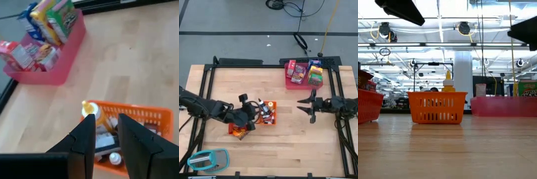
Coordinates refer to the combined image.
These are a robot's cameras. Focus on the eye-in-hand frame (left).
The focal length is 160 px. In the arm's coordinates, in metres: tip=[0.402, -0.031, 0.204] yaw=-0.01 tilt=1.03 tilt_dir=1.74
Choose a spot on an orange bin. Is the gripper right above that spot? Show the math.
Orange bin: pixel (148, 119)
Spot straight below the gripper: (132, 174)
Error right in the image ≈ 0.044 m
Error up in the image ≈ 0.082 m
Image right, in the arm's axes = (cos(yaw), sin(yaw)) = (cos(-0.01), sin(-0.01)) = (1.000, -0.010)
Image up, in the arm's axes = (-sin(yaw), cos(yaw)) = (0.010, 1.000)
Move = error right * image right + error up * image up = 0.044 * (1.000, -0.010) + 0.082 * (0.010, 1.000) = (0.045, 0.082) m
New position = tip + move = (0.402, -0.031) + (0.045, 0.082) = (0.447, 0.051) m
Distance to move = sqrt(0.045^2 + 0.082^2) = 0.094 m
Lined up (within 0.02 m)? 0.094 >= 0.02, so no
